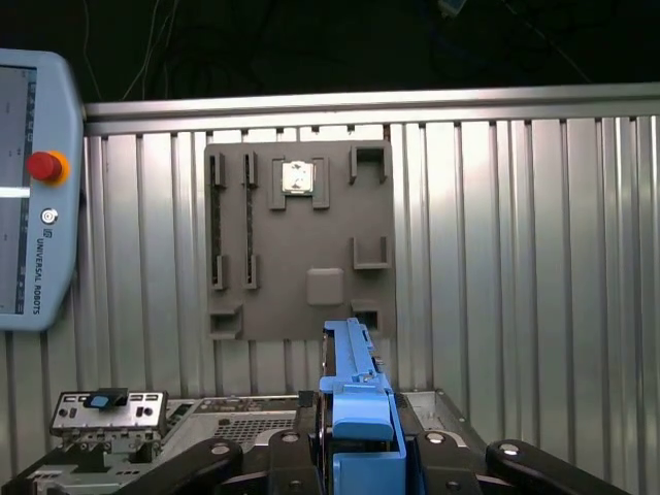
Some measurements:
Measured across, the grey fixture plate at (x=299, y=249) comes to 19 cm.
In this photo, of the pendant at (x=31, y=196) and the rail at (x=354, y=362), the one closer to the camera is the rail.
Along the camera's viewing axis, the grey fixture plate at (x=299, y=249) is 45 cm out.
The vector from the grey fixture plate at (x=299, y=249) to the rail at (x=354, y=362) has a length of 28 cm.
